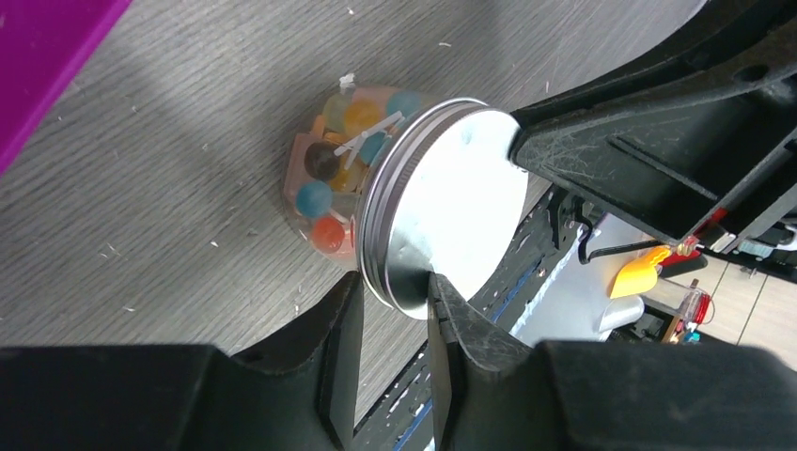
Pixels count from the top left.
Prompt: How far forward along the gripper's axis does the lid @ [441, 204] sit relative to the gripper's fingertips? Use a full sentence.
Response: Only counting the approach direction, the lid @ [441, 204] is forward of the fingertip plane by 0.9 cm.

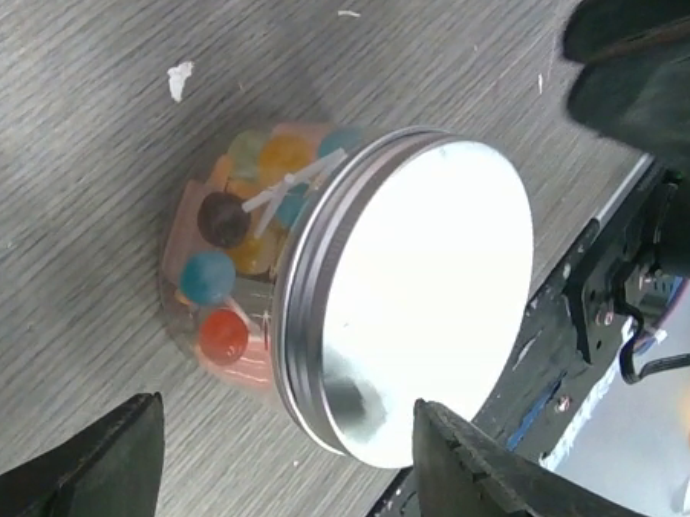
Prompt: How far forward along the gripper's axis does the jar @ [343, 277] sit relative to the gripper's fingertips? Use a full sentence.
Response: Only counting the approach direction, the jar @ [343, 277] is forward of the fingertip plane by 1.2 cm.

